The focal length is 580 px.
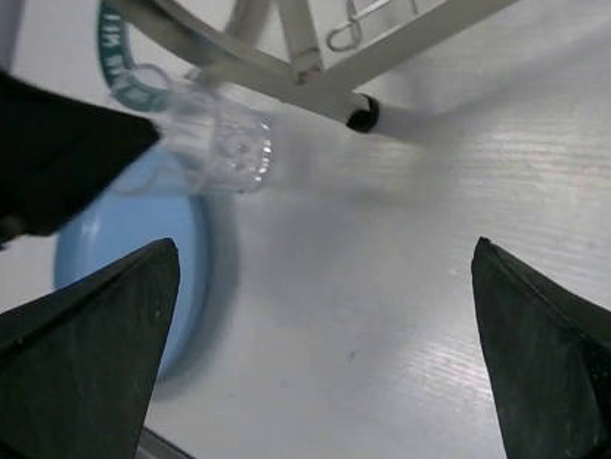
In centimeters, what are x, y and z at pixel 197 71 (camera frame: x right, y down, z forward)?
(-8.3, -12.2, 44.4)

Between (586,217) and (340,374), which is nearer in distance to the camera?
(586,217)

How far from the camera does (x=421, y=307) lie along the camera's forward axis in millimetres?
320

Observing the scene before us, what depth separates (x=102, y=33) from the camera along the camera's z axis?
533 mm

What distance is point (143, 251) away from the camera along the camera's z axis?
13.6 cm

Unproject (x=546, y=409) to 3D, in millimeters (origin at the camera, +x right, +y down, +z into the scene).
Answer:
(39, 29, 94)

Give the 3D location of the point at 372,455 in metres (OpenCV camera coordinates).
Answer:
(0.038, 0.127, 0.335)

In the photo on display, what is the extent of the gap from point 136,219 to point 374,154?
9.33 inches

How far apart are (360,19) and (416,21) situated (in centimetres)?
12.0

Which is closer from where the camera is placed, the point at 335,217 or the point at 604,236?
the point at 604,236

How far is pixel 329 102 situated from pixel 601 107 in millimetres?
140

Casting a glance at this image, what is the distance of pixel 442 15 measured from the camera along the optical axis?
0.25 metres

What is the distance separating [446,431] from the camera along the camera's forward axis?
306 millimetres

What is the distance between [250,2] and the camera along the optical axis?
0.42 m

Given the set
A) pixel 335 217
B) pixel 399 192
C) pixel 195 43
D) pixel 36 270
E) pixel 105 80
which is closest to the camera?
pixel 195 43

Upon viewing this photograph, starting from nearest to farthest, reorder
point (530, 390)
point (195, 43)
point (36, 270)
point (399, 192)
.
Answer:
point (530, 390)
point (195, 43)
point (399, 192)
point (36, 270)

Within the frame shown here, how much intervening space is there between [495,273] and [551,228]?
170mm

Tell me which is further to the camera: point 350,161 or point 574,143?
point 350,161

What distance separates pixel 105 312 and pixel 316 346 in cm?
26.7

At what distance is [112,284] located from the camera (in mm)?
114

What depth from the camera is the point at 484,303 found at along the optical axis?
0.445 feet

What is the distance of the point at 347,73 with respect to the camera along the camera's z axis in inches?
11.18
